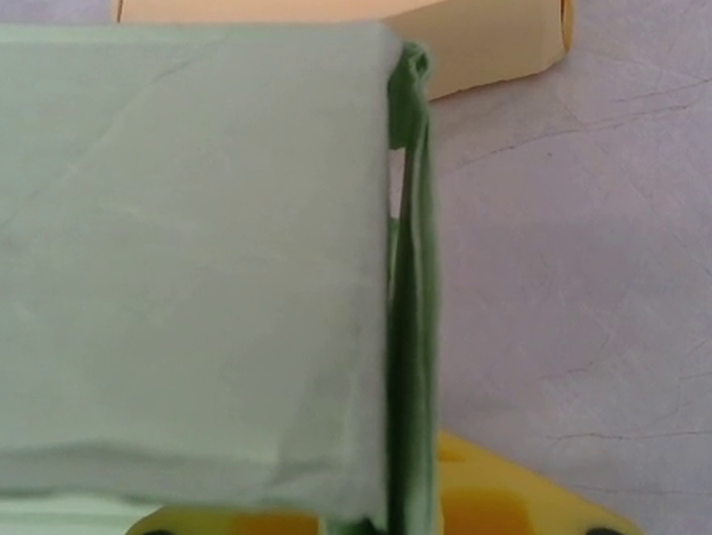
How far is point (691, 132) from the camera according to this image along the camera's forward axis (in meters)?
0.18

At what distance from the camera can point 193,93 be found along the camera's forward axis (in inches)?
3.56

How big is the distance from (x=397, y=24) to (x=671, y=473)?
138mm

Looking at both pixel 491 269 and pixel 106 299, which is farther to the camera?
pixel 491 269

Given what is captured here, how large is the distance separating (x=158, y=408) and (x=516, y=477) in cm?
4.1

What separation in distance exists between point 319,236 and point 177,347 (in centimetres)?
2.1

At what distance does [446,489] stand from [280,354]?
0.96 inches

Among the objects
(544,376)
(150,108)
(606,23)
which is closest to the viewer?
(150,108)

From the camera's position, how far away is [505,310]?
0.594 ft

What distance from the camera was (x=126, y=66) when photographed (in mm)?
95

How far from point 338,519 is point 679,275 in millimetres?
137

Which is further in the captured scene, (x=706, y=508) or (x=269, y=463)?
(x=706, y=508)

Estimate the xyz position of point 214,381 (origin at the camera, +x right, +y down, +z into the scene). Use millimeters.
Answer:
(-16, 13, 72)

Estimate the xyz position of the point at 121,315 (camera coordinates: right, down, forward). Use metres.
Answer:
(-0.028, 0.006, 0.076)

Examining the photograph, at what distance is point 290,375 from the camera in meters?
0.07

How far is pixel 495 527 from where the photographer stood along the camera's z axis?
0.239 ft

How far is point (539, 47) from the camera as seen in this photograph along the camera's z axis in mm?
188

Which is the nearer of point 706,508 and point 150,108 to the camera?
point 150,108

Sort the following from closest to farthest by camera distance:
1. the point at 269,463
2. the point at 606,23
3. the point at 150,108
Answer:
1. the point at 269,463
2. the point at 150,108
3. the point at 606,23

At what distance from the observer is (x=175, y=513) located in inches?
2.70

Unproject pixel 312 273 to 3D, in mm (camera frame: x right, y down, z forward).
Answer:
(-5, 1, 76)

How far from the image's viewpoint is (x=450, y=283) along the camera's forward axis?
0.620 ft

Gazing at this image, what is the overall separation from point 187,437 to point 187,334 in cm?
1.2
